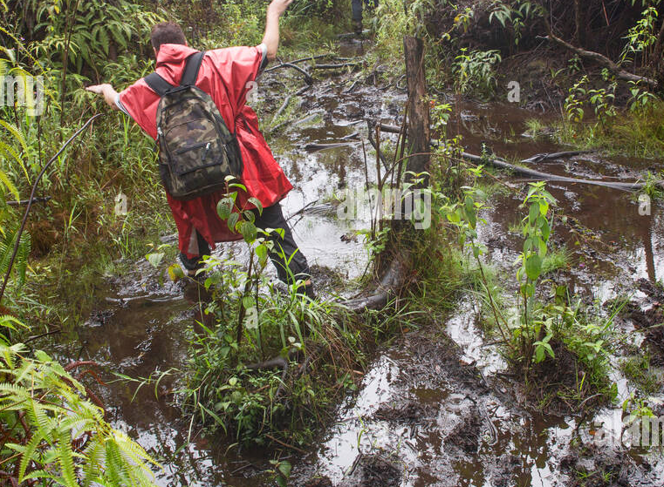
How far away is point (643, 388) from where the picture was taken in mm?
3229

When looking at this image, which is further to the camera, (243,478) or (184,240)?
(184,240)

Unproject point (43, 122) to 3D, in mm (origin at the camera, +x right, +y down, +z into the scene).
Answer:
(-2628, -1113, 5796)

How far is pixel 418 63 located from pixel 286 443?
8.19 ft

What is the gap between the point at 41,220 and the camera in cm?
524

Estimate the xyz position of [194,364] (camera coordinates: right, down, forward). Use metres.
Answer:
(-0.79, 0.71, 3.58)

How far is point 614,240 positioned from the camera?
4729 mm

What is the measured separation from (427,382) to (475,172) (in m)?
1.71

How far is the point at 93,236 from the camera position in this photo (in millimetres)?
5425

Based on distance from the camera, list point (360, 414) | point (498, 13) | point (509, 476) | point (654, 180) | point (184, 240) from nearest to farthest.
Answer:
point (509, 476)
point (360, 414)
point (184, 240)
point (654, 180)
point (498, 13)

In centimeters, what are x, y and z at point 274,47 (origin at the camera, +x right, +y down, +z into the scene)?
(-36, -125, 390)

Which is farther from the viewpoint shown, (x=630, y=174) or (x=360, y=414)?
(x=630, y=174)

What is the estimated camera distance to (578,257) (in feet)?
14.9

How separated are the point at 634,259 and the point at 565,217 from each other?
0.73 m

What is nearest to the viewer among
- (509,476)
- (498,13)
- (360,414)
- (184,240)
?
(509,476)

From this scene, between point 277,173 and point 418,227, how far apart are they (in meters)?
1.03

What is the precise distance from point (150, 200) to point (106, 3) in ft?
8.16

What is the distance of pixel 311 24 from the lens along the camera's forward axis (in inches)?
441

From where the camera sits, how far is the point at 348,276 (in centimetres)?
478

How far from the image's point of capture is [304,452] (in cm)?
317

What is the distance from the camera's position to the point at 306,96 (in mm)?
8723

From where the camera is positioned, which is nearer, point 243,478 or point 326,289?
point 243,478

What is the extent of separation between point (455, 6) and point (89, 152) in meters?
5.43
